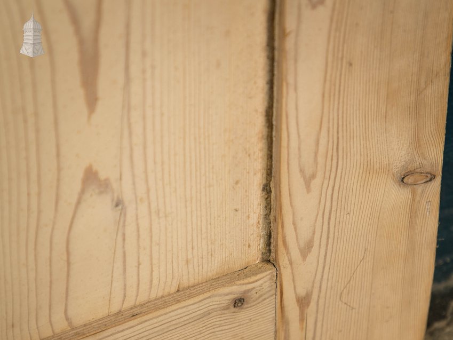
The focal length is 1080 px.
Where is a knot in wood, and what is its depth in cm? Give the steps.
Pixel: (417, 178)
Endpoints: (402, 179), (435, 176)
Size in pixels = √((435 − 402)² + (179 − 176)²) = 33 px
Physical size ≈ 2.0 cm
Distance from the camera = focal length × physical size / size in pixels = 1080 × 2.0 / 33 = 65.5 cm
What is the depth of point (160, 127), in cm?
55.2
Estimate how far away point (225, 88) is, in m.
0.563
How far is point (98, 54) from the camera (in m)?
0.516
